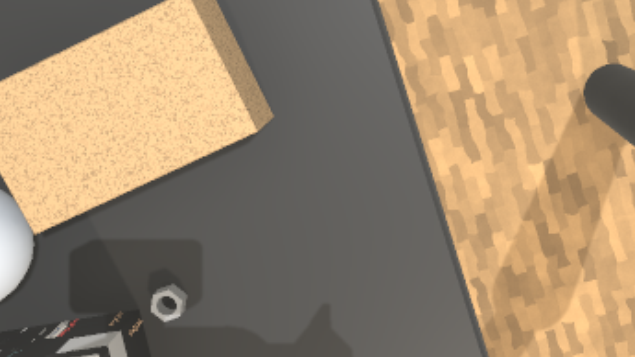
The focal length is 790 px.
Could you figure out which of the nut @ [162, 308] and the box @ [118, 109] is farther away?
The nut is deeper.
Estimate the extra distance from the camera to the surface at [490, 103] compared with the surface at [378, 142]. Report lengths in m.
It's 0.813 m deeper.
Can you tell how far the surface at [168, 333] is from the camera? Report lengths in m.
Depth: 0.455 m.
Camera-wise, the surface at [317, 69] or the surface at [580, 45], which is closer?
The surface at [317, 69] is closer to the camera.
How much distance separates the camera from the surface at [400, 118]? Report lengths in m.
Looks like 0.408 m.
Looking at this photo, what's the depth of the surface at [122, 76]? Report lengths in m.
That's 0.378 m.
Please give distance of the box @ [118, 109] from the nut @ [162, 308]. Report lengths in m.
I'd say 0.122 m.
